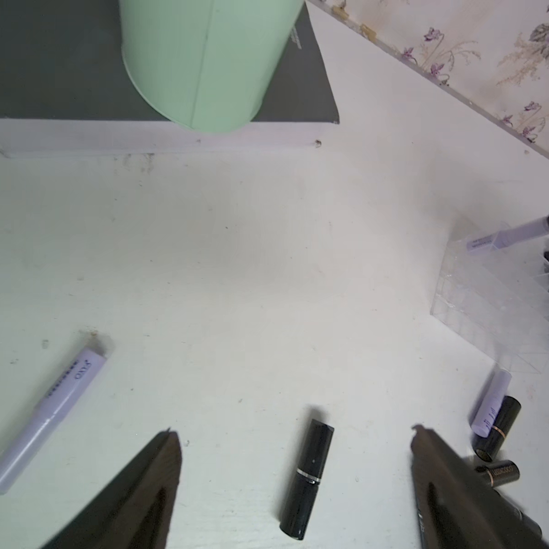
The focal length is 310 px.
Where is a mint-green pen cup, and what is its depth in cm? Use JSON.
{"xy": [201, 48], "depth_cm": 17.1}
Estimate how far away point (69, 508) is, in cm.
19.2
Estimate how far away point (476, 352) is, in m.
0.376
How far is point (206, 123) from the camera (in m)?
0.226
